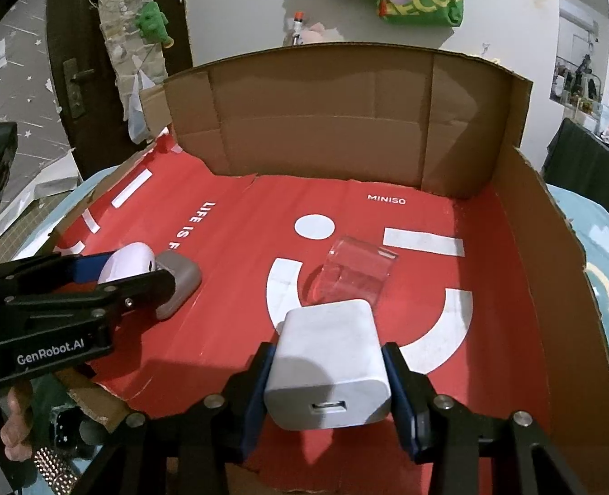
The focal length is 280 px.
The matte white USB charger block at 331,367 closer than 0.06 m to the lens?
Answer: no
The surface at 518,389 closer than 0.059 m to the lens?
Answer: no
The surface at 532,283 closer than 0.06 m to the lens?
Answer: no
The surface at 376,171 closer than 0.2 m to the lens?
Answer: no
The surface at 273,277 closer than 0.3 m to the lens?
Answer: yes
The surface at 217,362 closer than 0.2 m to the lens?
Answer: yes
